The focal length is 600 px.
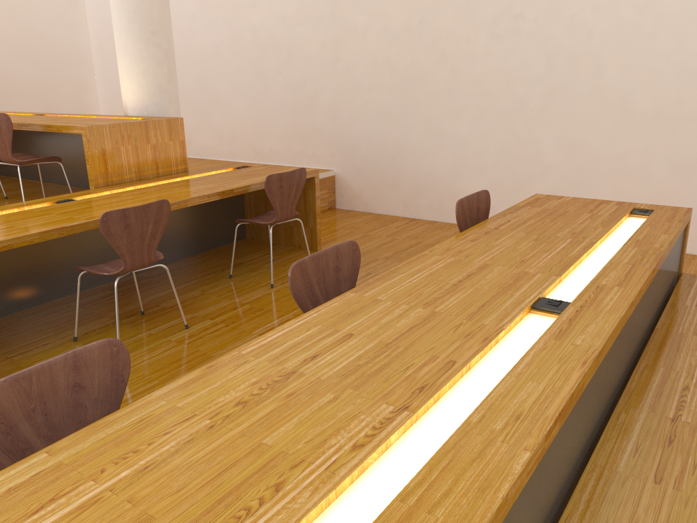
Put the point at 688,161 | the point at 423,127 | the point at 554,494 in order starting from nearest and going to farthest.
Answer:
1. the point at 554,494
2. the point at 688,161
3. the point at 423,127

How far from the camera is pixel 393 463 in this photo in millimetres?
1089

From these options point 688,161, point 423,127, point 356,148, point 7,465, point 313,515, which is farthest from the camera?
point 356,148

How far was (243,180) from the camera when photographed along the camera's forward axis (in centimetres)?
391

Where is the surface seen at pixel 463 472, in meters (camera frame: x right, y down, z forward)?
(0.19, 0.36, 1.03)

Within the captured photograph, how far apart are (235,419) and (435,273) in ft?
3.37

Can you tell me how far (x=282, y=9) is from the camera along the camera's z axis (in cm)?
567

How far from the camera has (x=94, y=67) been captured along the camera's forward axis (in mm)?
7496

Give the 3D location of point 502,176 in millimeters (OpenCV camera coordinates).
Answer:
(1244, -684, 4871)

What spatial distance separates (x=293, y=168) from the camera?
4.38 metres

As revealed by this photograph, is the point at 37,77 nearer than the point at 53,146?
No

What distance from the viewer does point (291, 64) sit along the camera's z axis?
5774 millimetres

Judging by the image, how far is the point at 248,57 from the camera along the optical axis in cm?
606

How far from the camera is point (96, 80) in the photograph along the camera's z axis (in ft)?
24.7

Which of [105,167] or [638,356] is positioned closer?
[638,356]

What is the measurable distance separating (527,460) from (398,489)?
0.77ft

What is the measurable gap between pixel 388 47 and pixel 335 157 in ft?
3.72

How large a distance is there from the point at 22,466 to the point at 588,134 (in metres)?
4.28

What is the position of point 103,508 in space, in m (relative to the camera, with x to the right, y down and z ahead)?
(-0.39, 0.39, 0.96)

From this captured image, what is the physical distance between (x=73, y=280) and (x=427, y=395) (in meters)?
3.04

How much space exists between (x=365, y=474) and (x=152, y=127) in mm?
3510

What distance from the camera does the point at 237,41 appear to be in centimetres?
608
